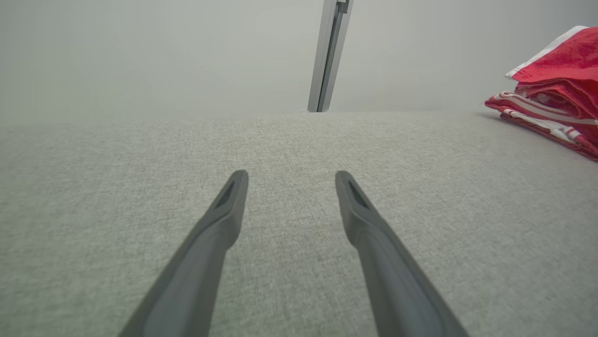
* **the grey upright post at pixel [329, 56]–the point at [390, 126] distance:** 36.1 centimeters
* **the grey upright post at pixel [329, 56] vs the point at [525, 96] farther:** The grey upright post at pixel [329, 56]
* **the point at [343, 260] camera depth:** 11.7 centimeters
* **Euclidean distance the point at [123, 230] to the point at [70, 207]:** 4.3 centimeters
